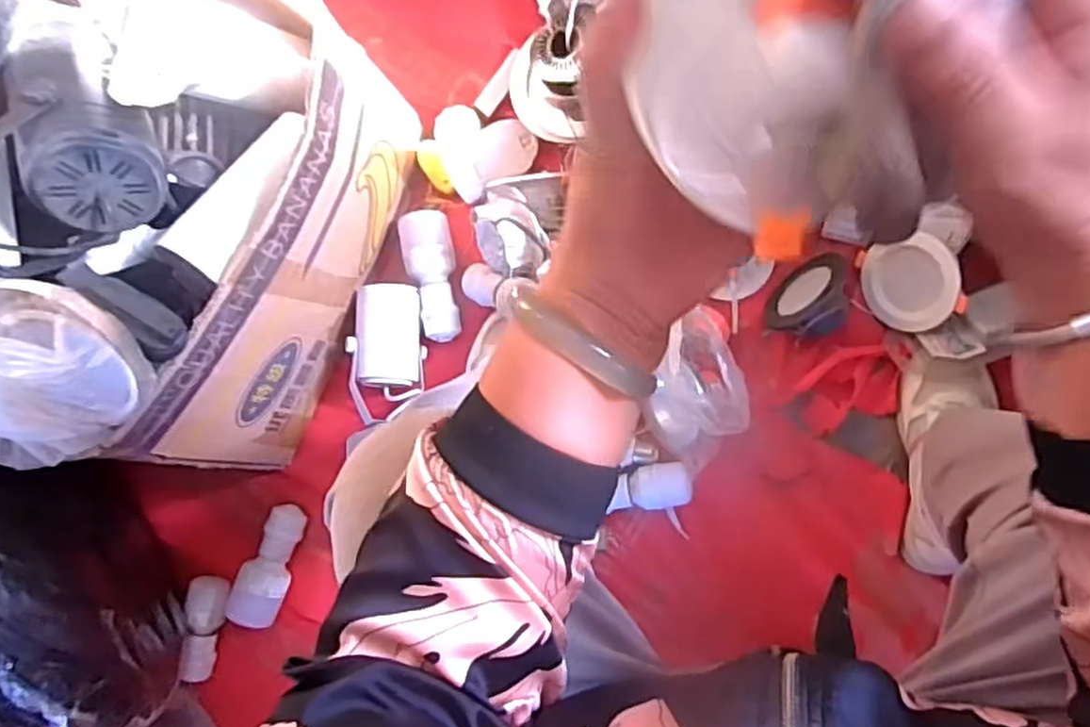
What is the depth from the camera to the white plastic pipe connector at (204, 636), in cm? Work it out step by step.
Edges: (211, 576), (191, 684)
Actual span parallel to the image plane ≈ 13.4 cm
Span in the image = √((211 - 191)² + (684 - 576)²) = 110 px
Focal length ≈ 720 px
Depth = focal length × actual span / span in the image = 720 × 13.4 / 110 = 87.7 cm
